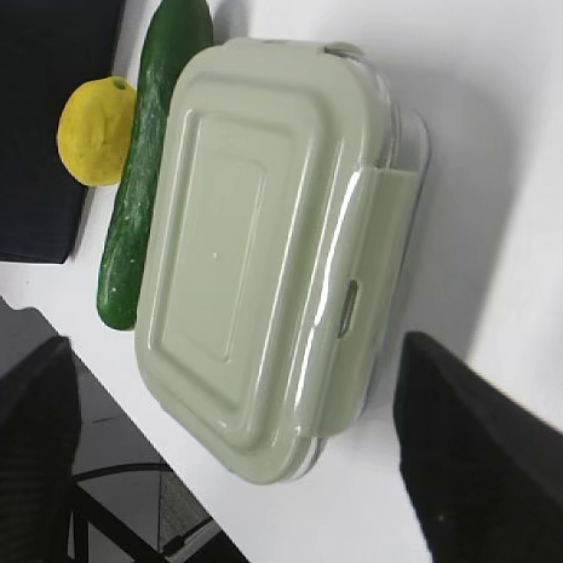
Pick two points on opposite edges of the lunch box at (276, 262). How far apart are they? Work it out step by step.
True span ~ 14.4 cm
Edge pixels: (239, 476), (315, 44)
Span in the image = sqrt((315 - 239)**2 + (476 - 44)**2) = 439 px
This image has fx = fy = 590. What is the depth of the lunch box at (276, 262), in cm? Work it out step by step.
Depth = focal length * true span / span in the image = 590 * 14.4 / 439 = 19.4 cm
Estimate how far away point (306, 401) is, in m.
0.18
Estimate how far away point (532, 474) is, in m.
0.07
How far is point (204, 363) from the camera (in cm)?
21.7
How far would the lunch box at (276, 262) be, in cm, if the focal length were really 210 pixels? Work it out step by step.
Depth = focal length * true span / span in the image = 210 * 14.4 / 439 = 6.9 cm
